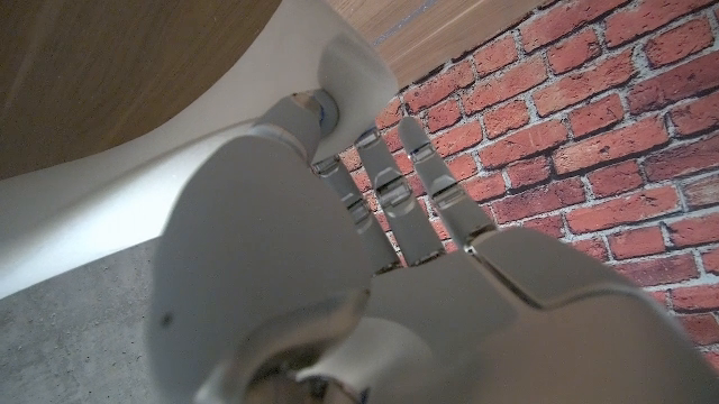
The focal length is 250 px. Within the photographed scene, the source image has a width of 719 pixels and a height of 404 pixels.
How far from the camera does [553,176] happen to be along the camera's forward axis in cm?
59.0

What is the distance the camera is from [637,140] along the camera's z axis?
1.717 feet

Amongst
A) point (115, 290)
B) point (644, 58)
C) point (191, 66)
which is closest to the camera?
point (191, 66)

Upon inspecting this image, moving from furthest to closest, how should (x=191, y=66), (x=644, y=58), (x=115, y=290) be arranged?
(x=115, y=290), (x=644, y=58), (x=191, y=66)

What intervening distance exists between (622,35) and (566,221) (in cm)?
36.6

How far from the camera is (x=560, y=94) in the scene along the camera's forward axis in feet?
1.852

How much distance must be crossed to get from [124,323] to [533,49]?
128.7cm

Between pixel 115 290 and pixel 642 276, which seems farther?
pixel 115 290

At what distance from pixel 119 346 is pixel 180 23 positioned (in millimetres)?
863

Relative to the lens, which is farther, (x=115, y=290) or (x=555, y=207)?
(x=115, y=290)

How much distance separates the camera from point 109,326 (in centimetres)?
71.8

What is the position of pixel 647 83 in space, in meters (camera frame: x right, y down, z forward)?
(0.593, -0.233, 0.505)

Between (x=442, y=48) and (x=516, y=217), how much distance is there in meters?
0.417

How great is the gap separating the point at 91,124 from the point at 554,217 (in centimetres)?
91.4

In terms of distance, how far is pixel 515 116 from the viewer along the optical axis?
605 mm

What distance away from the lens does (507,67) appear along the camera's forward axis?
23.51 inches

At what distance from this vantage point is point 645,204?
1.749ft

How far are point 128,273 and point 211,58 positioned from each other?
77.6 centimetres

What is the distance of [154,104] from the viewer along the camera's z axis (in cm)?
38.7

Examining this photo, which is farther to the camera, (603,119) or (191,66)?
(603,119)

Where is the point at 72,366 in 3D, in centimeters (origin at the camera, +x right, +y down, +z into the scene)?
(-72.1, 37.1, 64.0)

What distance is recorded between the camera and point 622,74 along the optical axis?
0.519m

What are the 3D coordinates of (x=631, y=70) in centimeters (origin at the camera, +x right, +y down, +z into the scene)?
(56.9, -26.2, 51.2)
